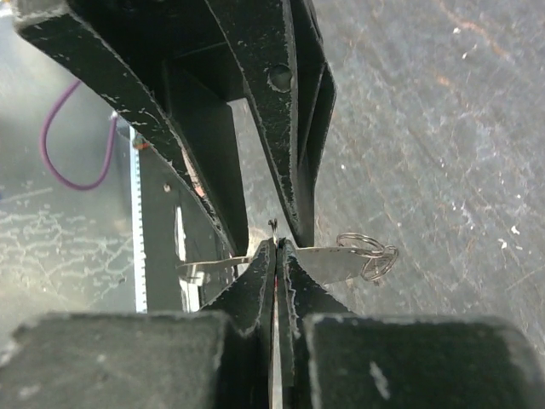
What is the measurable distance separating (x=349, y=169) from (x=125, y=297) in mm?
333

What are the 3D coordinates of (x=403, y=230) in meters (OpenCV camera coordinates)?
(0.165, 0.033, 0.461)

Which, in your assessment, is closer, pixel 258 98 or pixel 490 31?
pixel 258 98

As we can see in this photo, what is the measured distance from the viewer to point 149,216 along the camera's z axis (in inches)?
19.55

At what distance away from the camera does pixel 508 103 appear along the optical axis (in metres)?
0.503

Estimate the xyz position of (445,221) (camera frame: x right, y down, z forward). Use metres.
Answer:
(0.219, 0.021, 0.459)

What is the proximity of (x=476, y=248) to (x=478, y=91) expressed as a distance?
22.9 centimetres

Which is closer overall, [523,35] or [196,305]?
[196,305]

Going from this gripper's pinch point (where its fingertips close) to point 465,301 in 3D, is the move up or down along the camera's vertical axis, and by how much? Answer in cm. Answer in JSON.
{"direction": "down", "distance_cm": 9.7}

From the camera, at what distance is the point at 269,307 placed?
3.26 inches

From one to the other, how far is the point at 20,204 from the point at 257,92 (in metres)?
0.533

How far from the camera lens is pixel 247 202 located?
1.620 feet

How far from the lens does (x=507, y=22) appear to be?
54.6 centimetres

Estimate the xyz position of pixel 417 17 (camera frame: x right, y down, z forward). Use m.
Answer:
(0.226, -0.291, 0.564)

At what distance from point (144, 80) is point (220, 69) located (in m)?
0.043

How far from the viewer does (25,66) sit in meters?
0.603

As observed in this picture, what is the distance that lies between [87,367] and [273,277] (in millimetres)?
75

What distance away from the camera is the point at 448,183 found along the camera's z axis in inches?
18.68

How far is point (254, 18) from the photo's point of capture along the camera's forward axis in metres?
0.101

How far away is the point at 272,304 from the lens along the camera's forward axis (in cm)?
8.6

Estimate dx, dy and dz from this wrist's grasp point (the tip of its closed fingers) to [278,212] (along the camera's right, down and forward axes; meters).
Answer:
(0.007, -0.007, 0.335)

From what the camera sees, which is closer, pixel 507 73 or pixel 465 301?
pixel 465 301

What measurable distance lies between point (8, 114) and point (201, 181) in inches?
23.06

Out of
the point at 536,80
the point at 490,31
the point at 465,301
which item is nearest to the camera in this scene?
the point at 465,301

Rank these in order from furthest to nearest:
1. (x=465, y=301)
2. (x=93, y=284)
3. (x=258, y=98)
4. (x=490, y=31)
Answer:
(x=490, y=31), (x=93, y=284), (x=465, y=301), (x=258, y=98)

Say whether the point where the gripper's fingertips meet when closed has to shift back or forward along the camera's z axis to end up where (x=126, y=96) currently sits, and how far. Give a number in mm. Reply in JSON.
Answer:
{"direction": "back", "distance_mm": 23}

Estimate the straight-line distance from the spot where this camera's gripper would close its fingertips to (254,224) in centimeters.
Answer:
33.4
